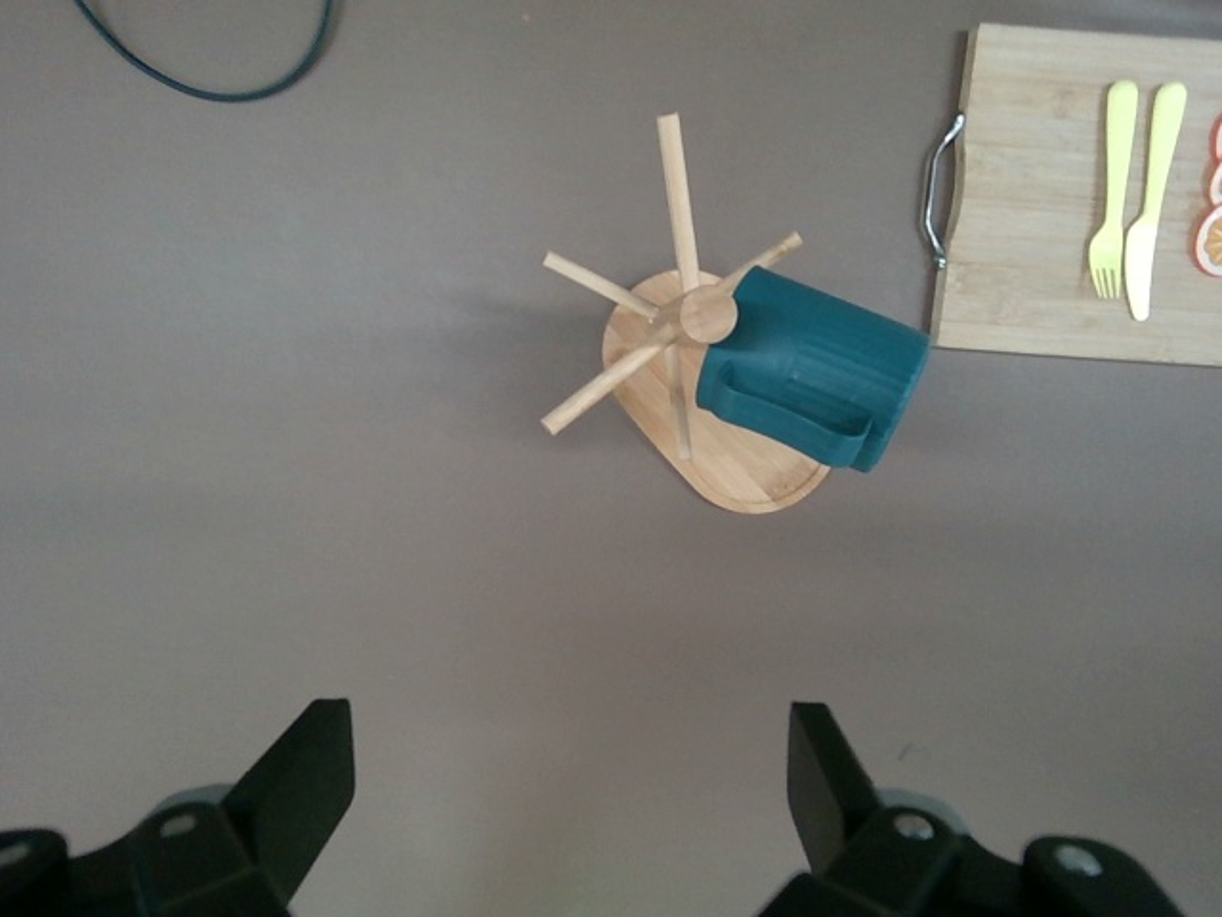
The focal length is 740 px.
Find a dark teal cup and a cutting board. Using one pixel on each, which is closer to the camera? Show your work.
Dark teal cup: pixel (812, 371), depth ≈ 34.5 cm
Cutting board: pixel (1016, 291), depth ≈ 58.0 cm
Comparison: 34.5 < 58.0
Answer: dark teal cup
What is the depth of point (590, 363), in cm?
60.0
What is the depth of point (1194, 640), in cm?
65.0
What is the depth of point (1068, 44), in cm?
55.0
